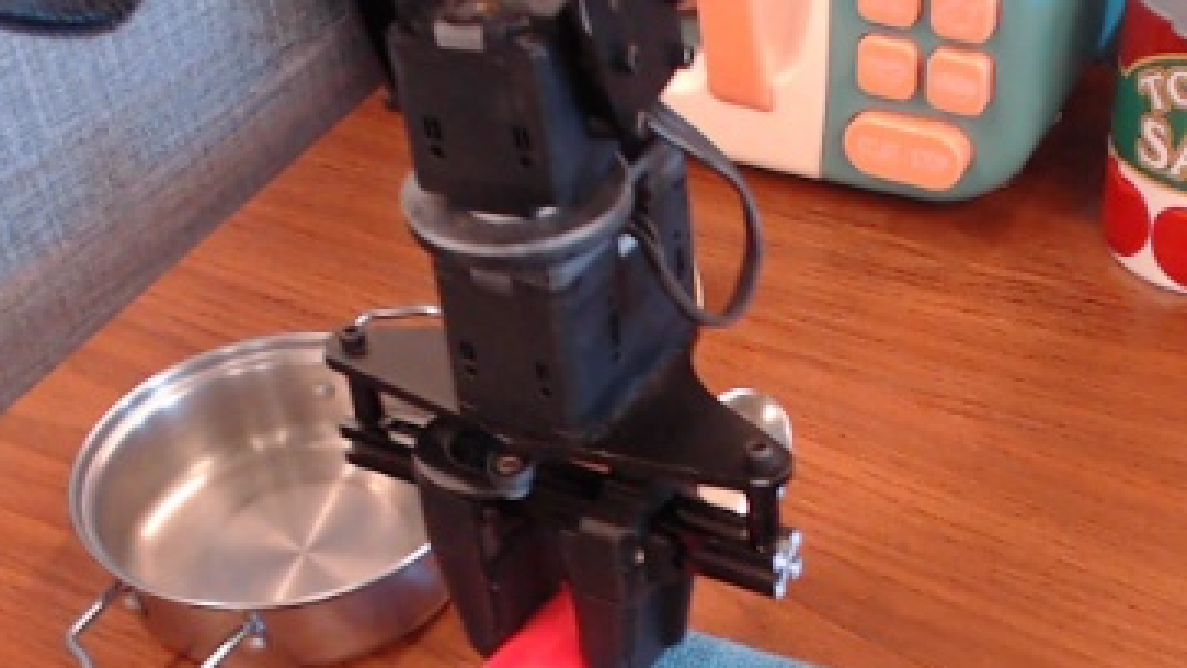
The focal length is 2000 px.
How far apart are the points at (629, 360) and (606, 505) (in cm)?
2.7
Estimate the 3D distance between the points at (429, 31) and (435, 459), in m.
0.094
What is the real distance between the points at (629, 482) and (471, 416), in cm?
3.2
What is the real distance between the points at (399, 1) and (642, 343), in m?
0.075
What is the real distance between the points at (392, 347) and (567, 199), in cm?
7.2
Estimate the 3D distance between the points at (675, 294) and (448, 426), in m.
0.052
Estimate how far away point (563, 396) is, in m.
0.358
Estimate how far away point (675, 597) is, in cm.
40.9
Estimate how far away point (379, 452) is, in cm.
40.4
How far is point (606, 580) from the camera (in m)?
0.378
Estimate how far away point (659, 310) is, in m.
0.375
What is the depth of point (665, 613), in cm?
41.1
